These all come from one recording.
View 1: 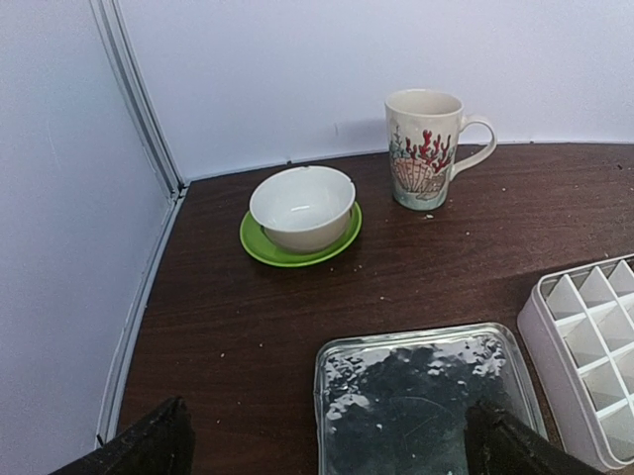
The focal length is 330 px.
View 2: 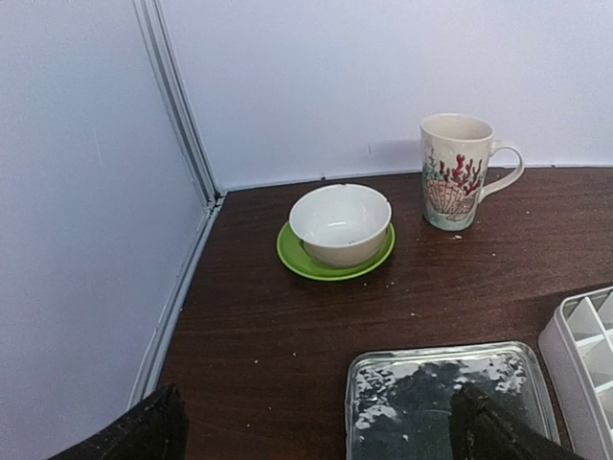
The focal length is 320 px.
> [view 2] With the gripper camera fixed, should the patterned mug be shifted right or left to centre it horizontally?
Left
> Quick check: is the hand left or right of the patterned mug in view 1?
Left
